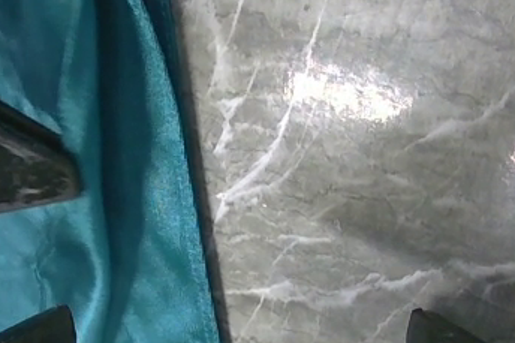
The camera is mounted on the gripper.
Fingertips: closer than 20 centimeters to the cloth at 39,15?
yes
